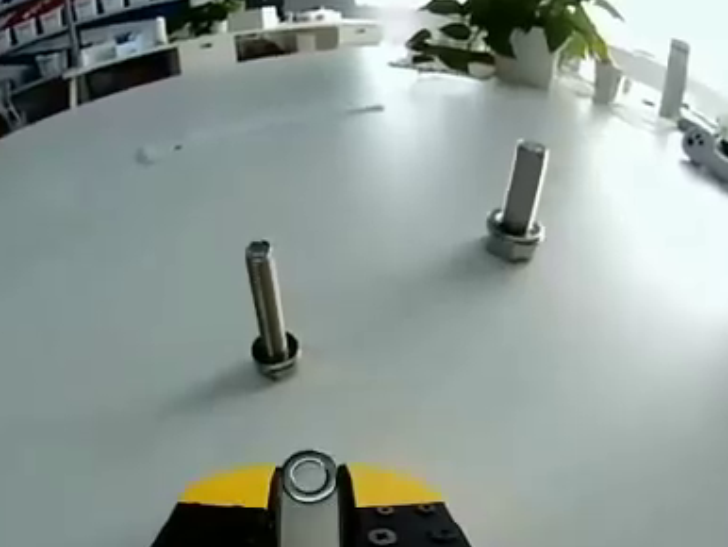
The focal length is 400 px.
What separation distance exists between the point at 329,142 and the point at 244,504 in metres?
0.358

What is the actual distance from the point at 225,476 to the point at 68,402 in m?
0.108

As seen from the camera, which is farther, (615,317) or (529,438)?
(615,317)

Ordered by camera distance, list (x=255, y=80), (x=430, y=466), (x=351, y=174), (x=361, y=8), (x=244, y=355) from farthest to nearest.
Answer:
(x=361, y=8) → (x=255, y=80) → (x=351, y=174) → (x=244, y=355) → (x=430, y=466)

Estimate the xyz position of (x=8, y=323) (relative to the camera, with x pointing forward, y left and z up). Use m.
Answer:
(0.171, 0.217, -0.030)

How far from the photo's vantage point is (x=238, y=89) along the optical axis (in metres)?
0.622

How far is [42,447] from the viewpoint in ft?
0.384

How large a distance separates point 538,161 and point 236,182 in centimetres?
23.2

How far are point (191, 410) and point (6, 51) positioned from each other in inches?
196.75

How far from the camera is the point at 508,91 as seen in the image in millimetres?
662

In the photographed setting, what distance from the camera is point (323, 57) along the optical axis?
925 millimetres

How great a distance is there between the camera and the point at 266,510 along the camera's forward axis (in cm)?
8.0

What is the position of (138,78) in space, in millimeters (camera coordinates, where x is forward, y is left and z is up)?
(2765, 1892, 1751)

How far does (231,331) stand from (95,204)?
221 mm

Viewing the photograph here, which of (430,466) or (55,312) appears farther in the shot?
(55,312)

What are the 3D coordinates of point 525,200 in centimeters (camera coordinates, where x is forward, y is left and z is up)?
(21.9, -9.6, 4.3)

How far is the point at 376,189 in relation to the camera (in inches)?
11.90

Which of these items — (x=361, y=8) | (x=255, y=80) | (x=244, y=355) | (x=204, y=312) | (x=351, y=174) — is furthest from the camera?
(x=361, y=8)

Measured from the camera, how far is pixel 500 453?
0.450 feet

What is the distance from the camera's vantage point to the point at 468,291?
21.2 cm

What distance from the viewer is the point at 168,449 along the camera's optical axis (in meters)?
0.130

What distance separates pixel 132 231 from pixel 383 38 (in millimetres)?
3752

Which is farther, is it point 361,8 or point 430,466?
point 361,8
